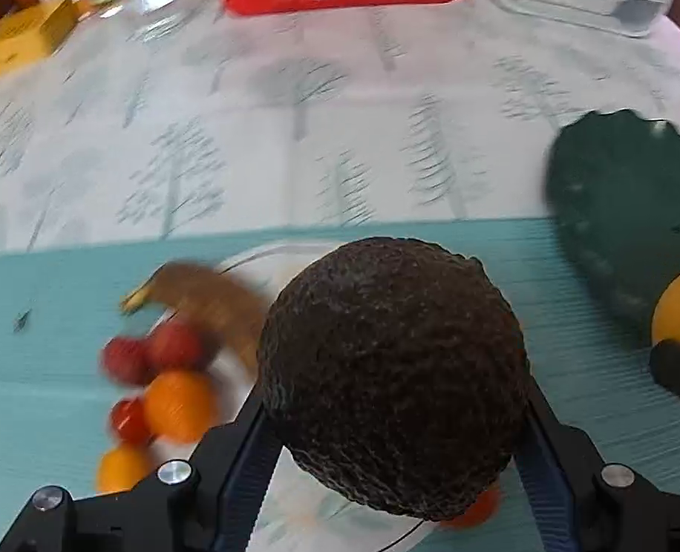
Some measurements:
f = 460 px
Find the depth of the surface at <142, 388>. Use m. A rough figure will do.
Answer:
0.24
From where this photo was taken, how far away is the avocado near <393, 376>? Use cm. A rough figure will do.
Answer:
8
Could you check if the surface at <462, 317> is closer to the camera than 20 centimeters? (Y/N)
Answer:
Y
